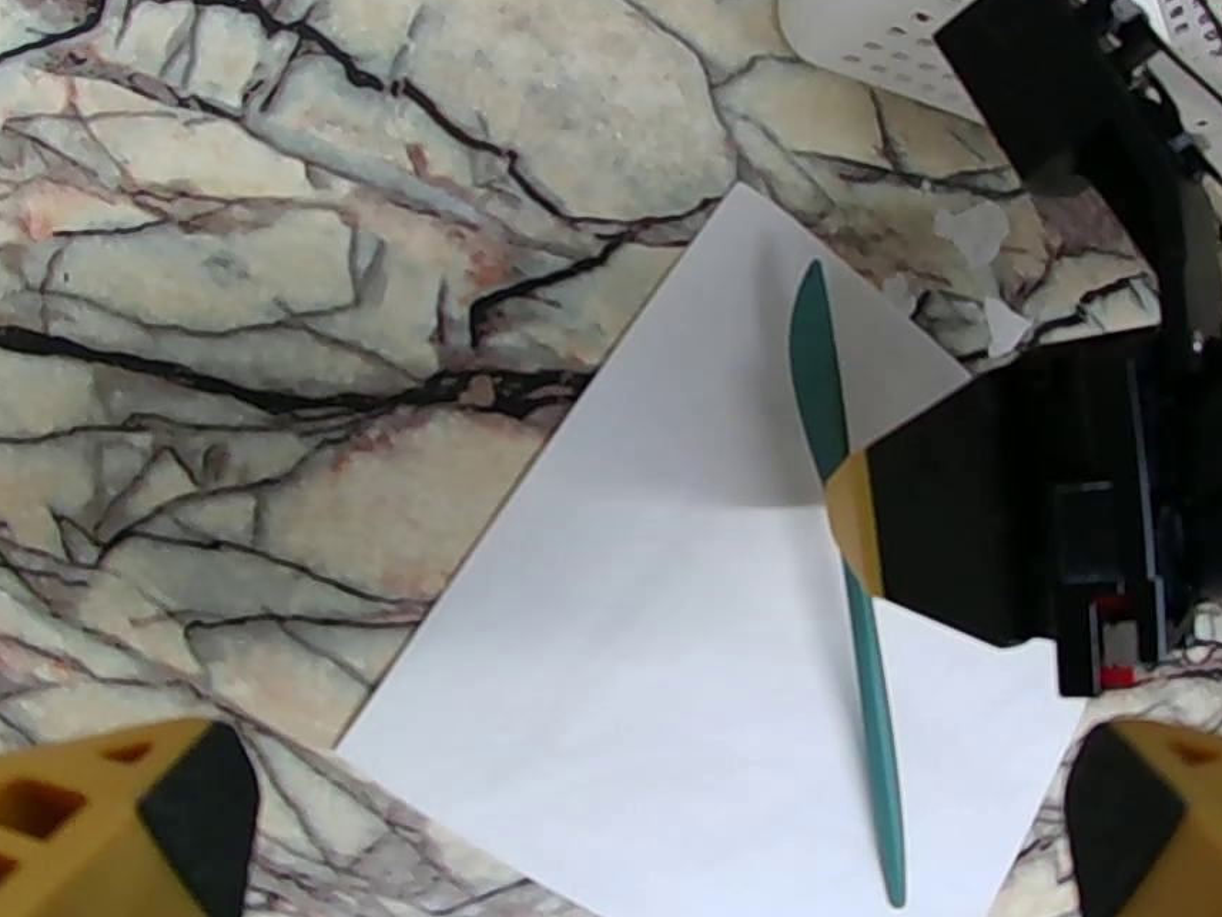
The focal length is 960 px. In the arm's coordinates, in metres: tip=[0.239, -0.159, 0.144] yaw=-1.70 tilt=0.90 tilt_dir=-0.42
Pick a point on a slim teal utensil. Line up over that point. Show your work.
Slim teal utensil: at (809, 338)
Where the gripper would land: (424, 705)
Gap right in the picture ≈ 0.107 m
Gap up in the picture ≈ 0.106 m
Picture right, in the arm's axes = (cos(yaw), sin(yaw)) = (cos(-1.70), sin(-1.70)) = (-0.129, -0.992)
Picture up, in the arm's axes = (-sin(yaw), cos(yaw)) = (0.992, -0.129)
Move = gap right × picture right + gap up × picture up = 0.107 × (-0.129, -0.992) + 0.106 × (0.992, -0.129) = (0.091, -0.120) m
New position = tip + move = (0.239, -0.159) + (0.091, -0.120) = (0.330, -0.279) m
Length of the move = √(0.091² + (-0.120)²) = 0.151 m
Lined up to begin with (within 0.02 m)? 0.151 ≥ 0.02, so no
